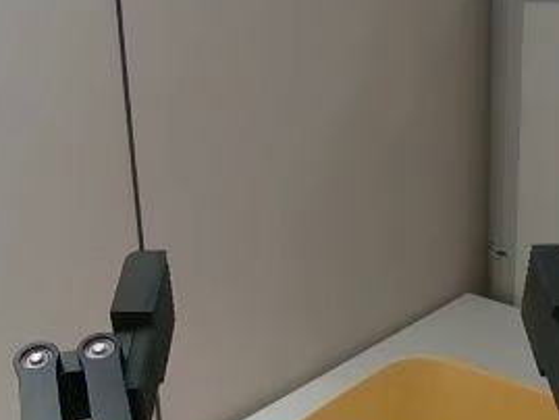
* **range delta point [508, 356] minus point [25, 111]:** 359 mm
* **range delta point [215, 325] minus point [9, 73]:** 199 mm
* **range delta point [206, 377] minus point [129, 242]:** 100 mm
* **distance camera to point [524, 23]:** 831 mm
* **point [25, 111] distance from point [206, 377]:** 291 mm
* **dist point [9, 73] to point [524, 23]:** 550 mm
